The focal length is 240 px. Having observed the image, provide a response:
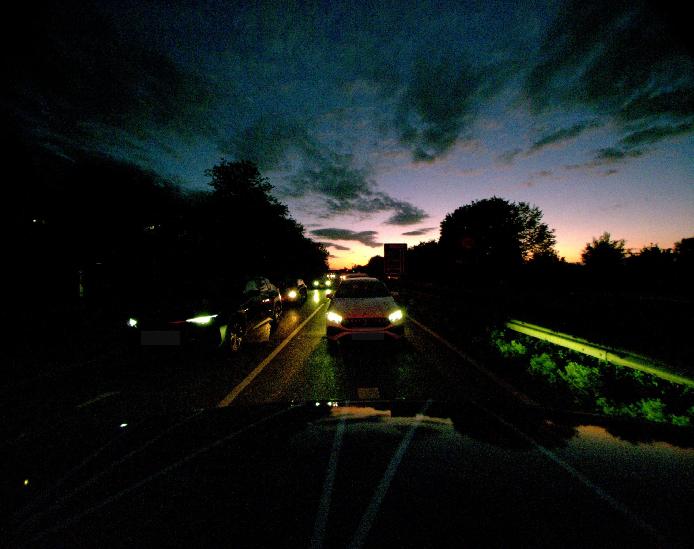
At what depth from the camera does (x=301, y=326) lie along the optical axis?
8.11 m

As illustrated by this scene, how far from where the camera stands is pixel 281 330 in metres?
7.66

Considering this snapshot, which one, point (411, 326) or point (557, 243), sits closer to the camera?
point (411, 326)

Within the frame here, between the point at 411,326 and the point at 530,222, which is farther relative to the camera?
the point at 530,222

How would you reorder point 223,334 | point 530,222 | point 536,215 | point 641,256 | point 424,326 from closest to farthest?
1. point 223,334
2. point 424,326
3. point 530,222
4. point 536,215
5. point 641,256

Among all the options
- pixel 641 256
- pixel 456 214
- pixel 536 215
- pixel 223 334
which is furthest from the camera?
pixel 641 256

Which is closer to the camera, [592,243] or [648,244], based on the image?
[592,243]

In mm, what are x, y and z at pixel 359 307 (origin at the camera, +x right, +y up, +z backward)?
(257, -704, -5759)

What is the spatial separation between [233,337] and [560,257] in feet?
259

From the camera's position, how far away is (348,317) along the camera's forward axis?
17.0 feet

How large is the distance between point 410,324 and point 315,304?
7492 mm

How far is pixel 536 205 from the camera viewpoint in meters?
28.8

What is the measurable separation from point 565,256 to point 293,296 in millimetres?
76479

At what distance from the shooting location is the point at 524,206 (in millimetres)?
29522

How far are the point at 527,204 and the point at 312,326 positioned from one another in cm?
3209

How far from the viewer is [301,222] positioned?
2436 inches

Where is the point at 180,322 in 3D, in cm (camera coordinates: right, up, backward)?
(-298, -80, -433)

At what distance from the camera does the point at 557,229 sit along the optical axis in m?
27.7

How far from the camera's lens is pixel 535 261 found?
2870 cm

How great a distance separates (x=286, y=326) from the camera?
8240 mm

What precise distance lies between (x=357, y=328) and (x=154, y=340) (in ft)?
11.5

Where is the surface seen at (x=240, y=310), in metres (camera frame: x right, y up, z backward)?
(-2.37, -0.72, -5.35)

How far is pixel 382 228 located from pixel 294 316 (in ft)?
59.6
